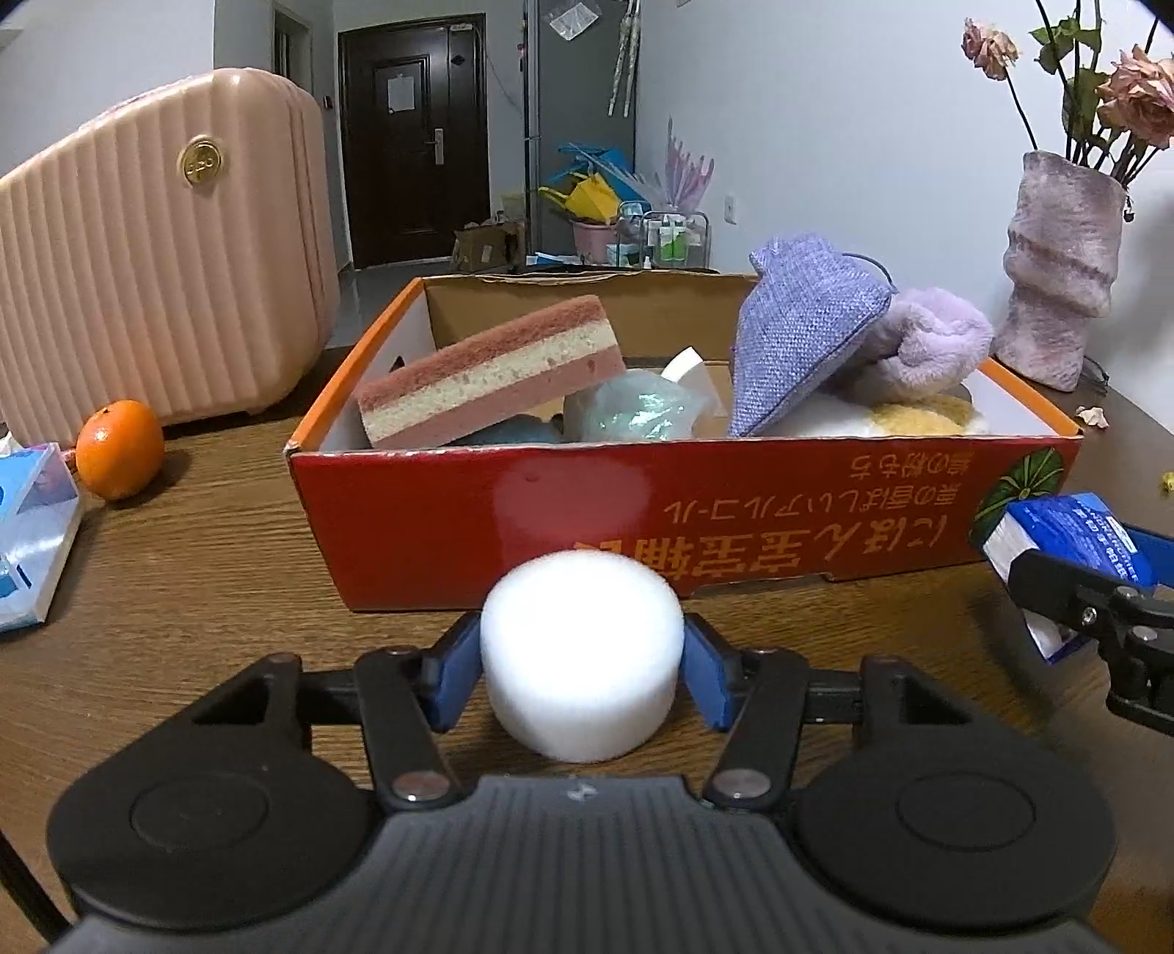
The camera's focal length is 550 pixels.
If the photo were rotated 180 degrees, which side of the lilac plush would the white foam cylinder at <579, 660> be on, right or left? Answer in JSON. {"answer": "right"}
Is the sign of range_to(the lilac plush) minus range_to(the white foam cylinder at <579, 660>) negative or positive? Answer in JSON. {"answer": "positive"}
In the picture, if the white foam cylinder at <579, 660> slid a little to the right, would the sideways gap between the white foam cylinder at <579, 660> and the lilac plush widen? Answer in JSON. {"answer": "no"}
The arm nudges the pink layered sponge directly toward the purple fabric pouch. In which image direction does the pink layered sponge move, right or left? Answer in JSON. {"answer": "right"}
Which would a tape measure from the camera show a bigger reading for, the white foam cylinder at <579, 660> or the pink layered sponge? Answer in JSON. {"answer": "the pink layered sponge"}
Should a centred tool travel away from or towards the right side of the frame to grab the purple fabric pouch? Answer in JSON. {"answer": "towards"}
